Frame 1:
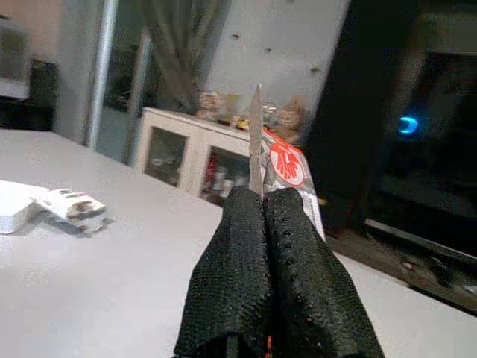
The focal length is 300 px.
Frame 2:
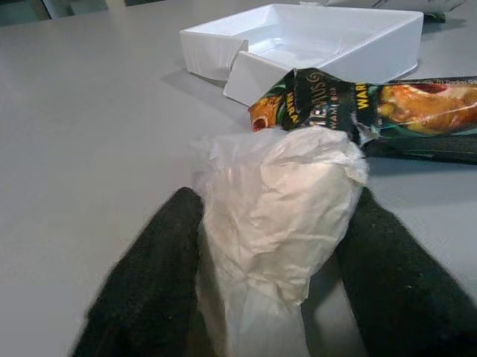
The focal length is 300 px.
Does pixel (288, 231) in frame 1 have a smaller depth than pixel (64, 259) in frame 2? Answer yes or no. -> yes
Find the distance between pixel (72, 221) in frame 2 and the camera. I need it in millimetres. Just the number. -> 141
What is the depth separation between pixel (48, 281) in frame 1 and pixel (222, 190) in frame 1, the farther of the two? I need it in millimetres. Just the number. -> 973
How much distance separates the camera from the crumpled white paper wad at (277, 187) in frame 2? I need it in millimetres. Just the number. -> 76
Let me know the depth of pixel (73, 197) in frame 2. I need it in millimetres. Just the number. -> 156
